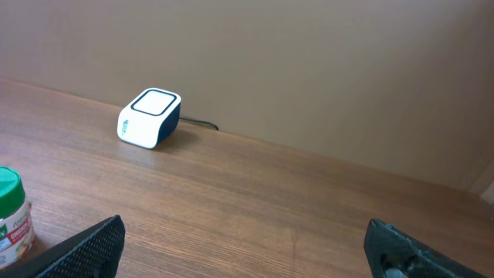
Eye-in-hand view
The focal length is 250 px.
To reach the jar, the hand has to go left.
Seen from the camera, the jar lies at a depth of 24 cm.
